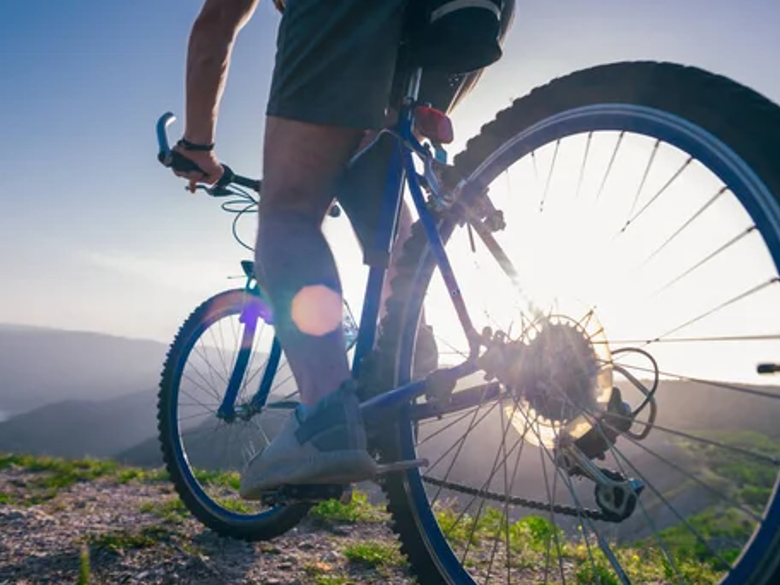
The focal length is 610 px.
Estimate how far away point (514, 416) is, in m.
1.030
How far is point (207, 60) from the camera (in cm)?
111.0
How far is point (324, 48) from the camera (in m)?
0.949
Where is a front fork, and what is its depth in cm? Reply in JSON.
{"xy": [245, 348], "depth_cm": 170.6}
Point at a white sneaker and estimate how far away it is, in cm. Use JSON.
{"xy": [315, 449], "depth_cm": 95.9}
